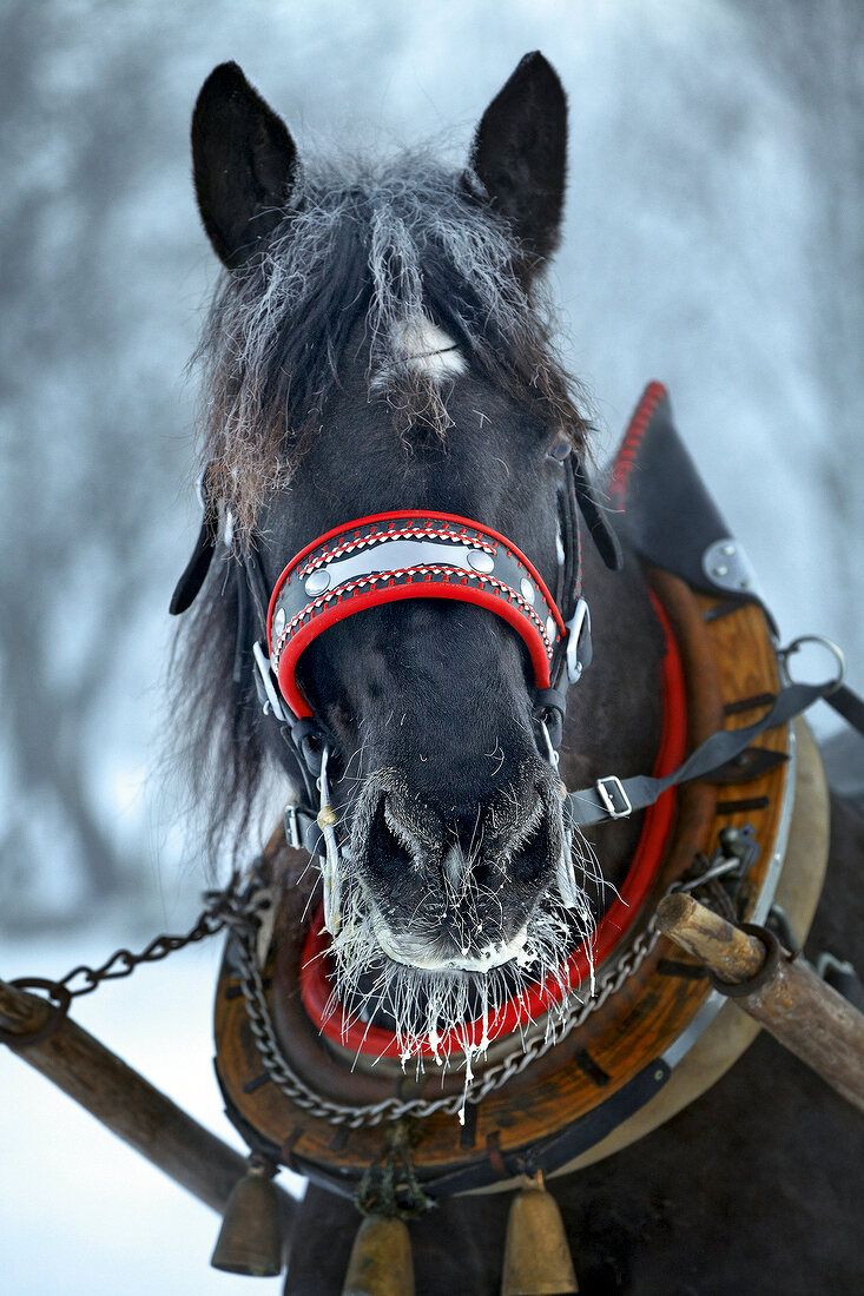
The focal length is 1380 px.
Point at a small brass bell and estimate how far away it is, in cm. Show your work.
Pixel: (250, 1227)
Endpoints: (245, 1273), (258, 1156)
Apparent size = √((258 - 245)² + (1273 - 1156)²) = 118 px
Real size ≈ 10.3 cm
Distance from the camera = focal length × real size / apparent size = 1380 × 10.3 / 118 = 120.5 cm
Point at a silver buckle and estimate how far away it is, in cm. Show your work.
Pixel: (575, 639)
Endpoints: (574, 683), (581, 597)
Apparent size = √((581 - 574)² + (683 - 597)²) = 86 px
Real size ≈ 6.6 cm
Distance from the camera = focal length × real size / apparent size = 1380 × 6.6 / 86 = 105.9 cm
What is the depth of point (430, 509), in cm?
94.5
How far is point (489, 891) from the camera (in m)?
0.874
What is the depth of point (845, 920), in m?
1.236
